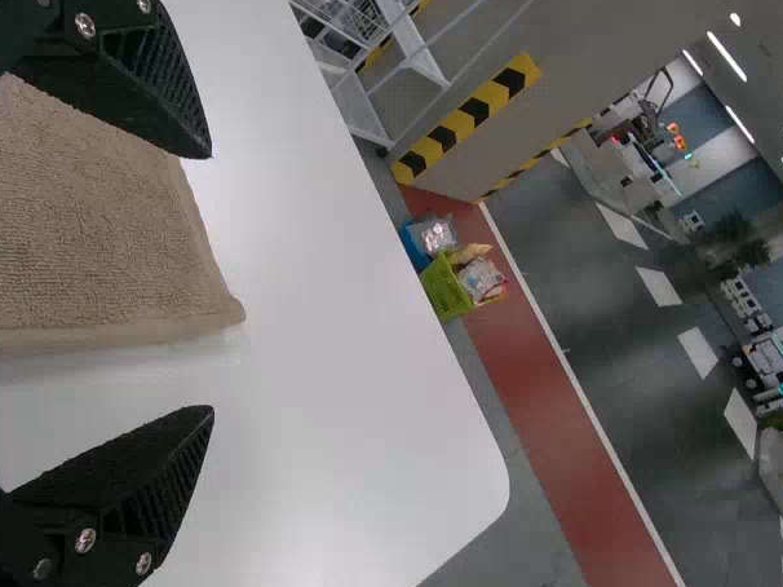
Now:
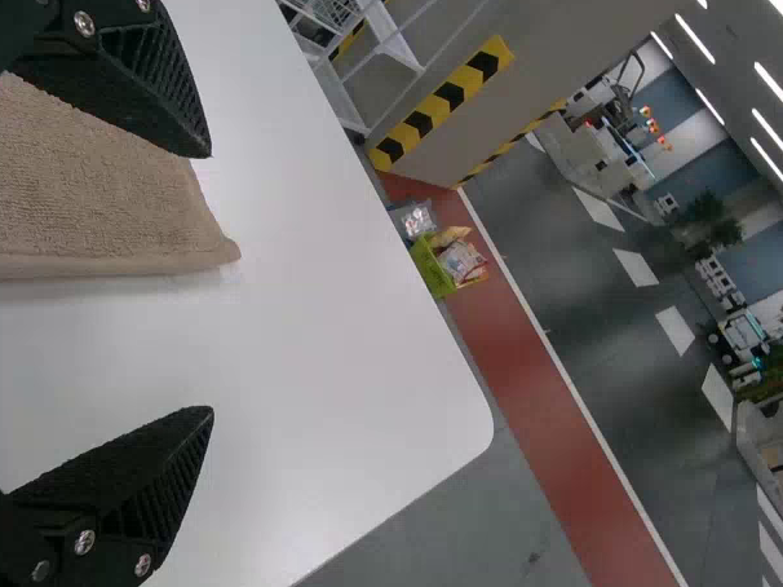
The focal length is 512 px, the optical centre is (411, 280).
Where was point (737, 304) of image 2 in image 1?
[762, 327]
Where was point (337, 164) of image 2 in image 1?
[355, 202]
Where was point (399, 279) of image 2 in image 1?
[416, 328]
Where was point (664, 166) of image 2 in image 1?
[691, 183]
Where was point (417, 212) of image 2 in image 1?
[438, 227]
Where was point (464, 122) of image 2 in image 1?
[488, 137]
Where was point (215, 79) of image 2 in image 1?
[230, 115]
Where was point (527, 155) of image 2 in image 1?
[551, 171]
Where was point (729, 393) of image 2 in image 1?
[752, 419]
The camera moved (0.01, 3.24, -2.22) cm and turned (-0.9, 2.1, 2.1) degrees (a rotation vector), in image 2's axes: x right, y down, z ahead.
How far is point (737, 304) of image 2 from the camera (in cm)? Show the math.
In image 1: (762, 327)
Lens distortion: small
Without the rotation = (762, 327) rotated by (0.9, -2.1, -2.1) degrees = (736, 306)
Shift in y = 306 - 304 = 2 px, too small to triangulate
Depth by eye ≈ 1072.2 cm
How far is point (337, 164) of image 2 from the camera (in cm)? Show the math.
In image 1: (355, 202)
Lens distortion: small
Without the rotation = (355, 202) rotated by (0.9, -2.1, -2.1) degrees = (333, 196)
Shift in y = 196 - 164 = 32 px
Pixels from centre = 196 - 280 = -84 px
Depth = (focal length · move down - pixels from centre · move ahead) / shift = (512 · 3.24 - (-84) · (-2.22)) / 32 = (1658.88 - 186.48) / 32 = 1472.4 / 32 = 46.0 cm
